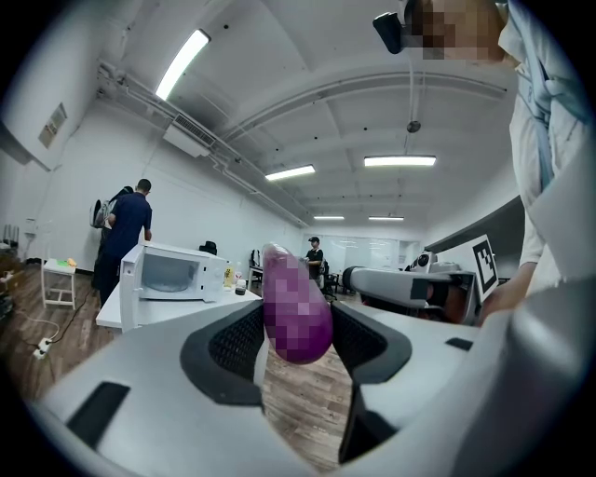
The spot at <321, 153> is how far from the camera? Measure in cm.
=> 321.4 centimetres
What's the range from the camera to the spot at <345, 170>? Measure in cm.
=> 377.7 centimetres
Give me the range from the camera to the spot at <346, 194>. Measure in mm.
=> 5126 millimetres
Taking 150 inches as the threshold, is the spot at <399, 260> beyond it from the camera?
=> yes
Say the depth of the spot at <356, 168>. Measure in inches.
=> 139.2 inches
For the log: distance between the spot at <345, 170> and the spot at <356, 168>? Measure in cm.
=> 34.9 centimetres
